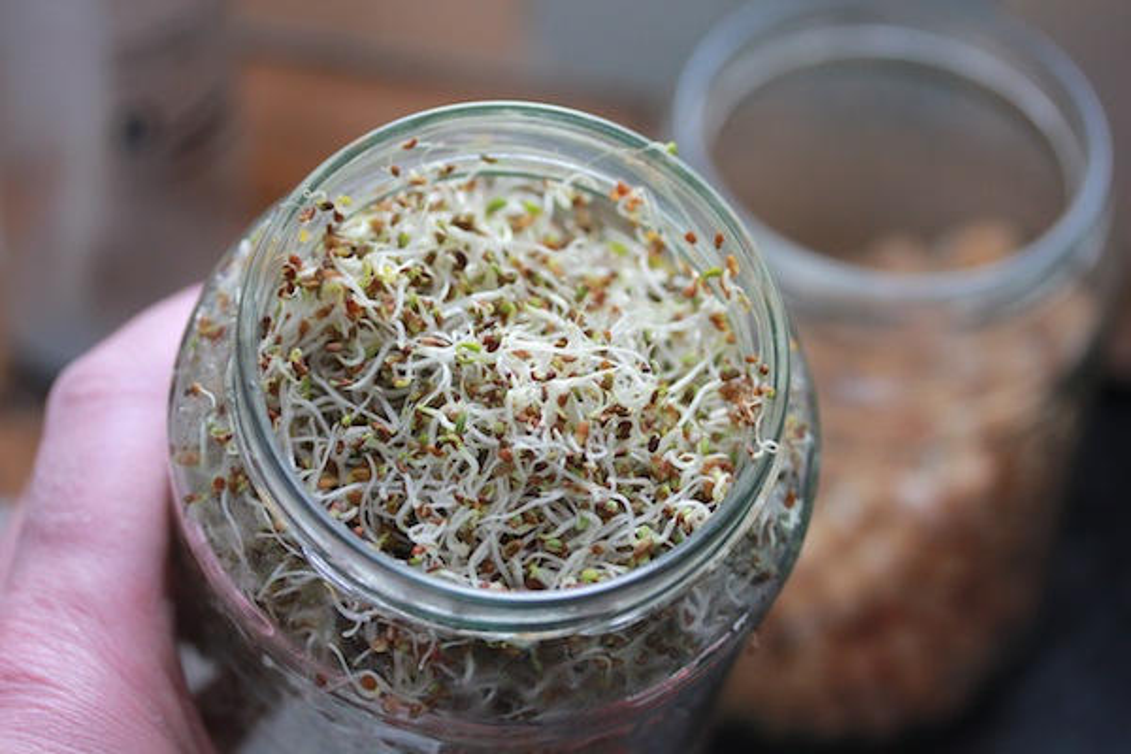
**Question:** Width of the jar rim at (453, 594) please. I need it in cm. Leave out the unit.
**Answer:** 8.3

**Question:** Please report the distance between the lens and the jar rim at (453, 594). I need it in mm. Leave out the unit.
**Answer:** 338

